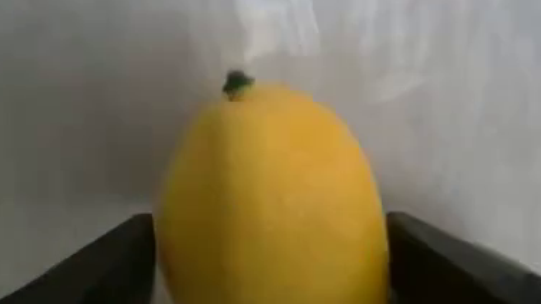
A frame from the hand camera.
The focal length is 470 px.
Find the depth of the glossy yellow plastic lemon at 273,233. That's 0.086 m.
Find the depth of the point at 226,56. That's 0.136 m.
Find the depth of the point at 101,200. That's 0.139 m.
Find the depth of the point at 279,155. That's 0.089 m.
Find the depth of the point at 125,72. That's 0.129 m.
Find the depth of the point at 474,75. That's 0.159 m.
